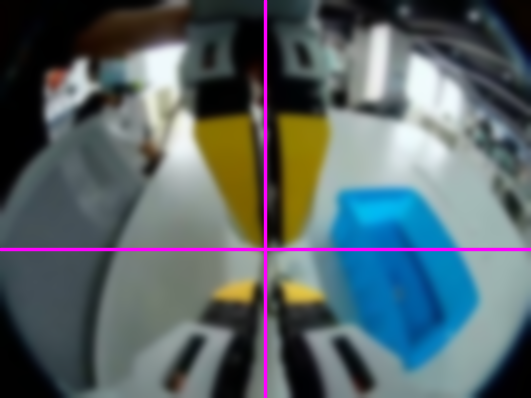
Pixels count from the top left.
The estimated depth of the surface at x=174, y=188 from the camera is 247 mm.
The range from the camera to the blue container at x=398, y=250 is 165 mm.
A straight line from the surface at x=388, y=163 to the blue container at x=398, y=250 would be 236 mm long.
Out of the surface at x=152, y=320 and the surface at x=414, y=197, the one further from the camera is the surface at x=414, y=197.
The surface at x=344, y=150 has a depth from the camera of 354 mm.
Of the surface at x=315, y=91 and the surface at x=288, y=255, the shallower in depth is the surface at x=315, y=91.
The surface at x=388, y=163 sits 322 mm from the camera.
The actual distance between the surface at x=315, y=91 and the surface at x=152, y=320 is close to 201 mm.
